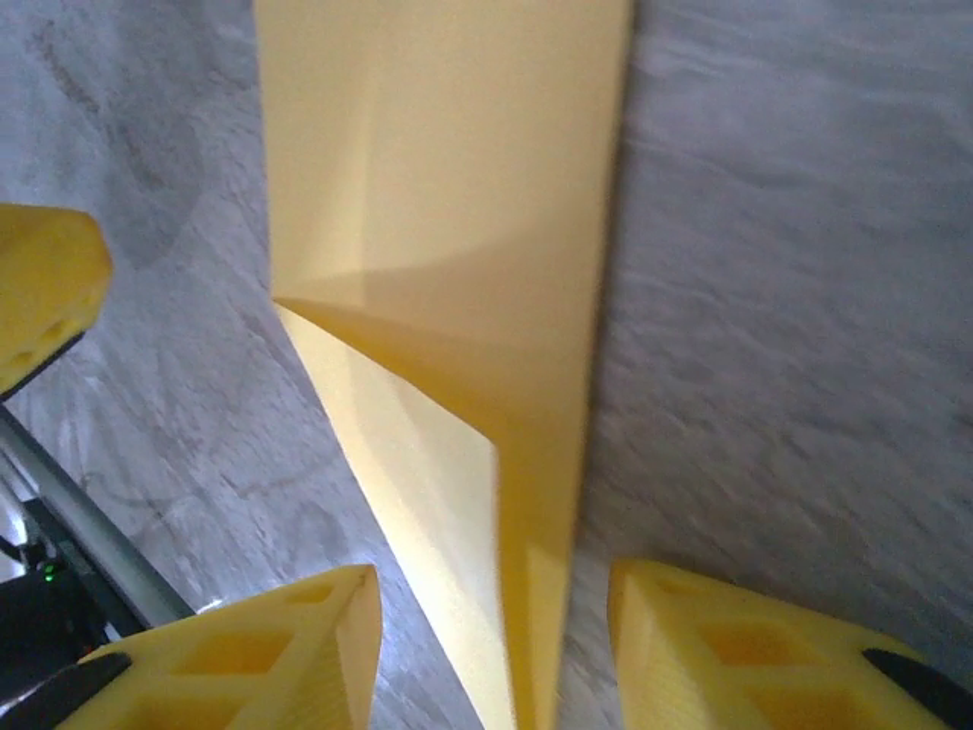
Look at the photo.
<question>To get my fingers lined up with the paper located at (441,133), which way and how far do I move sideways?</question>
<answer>0.009 m left</answer>
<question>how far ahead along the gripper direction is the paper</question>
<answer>Approx. 0.046 m</answer>
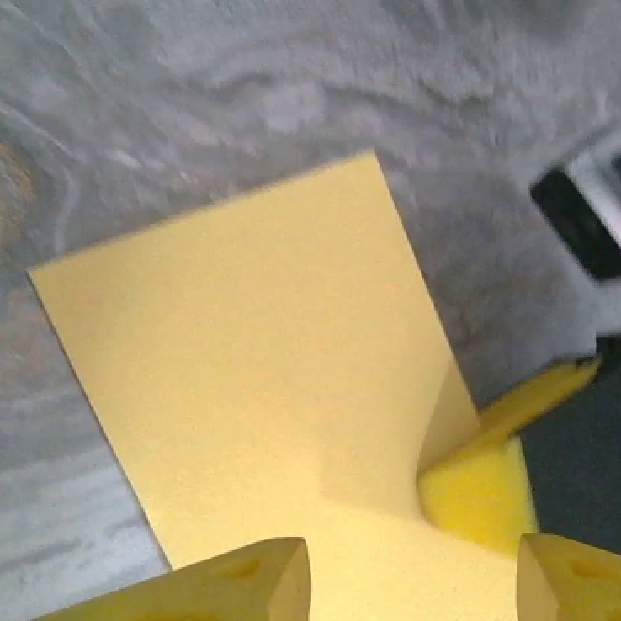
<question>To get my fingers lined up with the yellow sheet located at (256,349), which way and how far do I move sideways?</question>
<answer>0.041 m left</answer>
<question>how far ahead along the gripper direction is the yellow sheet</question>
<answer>Approx. 0.086 m</answer>
